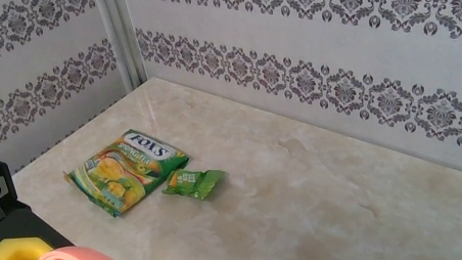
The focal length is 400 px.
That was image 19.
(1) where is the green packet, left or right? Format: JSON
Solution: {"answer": "left"}
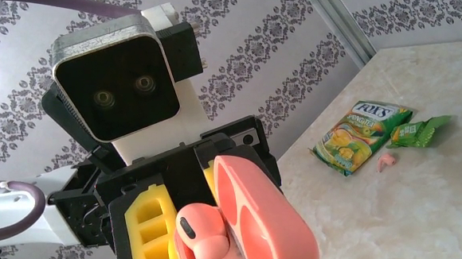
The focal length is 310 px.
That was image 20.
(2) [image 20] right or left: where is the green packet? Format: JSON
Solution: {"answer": "right"}
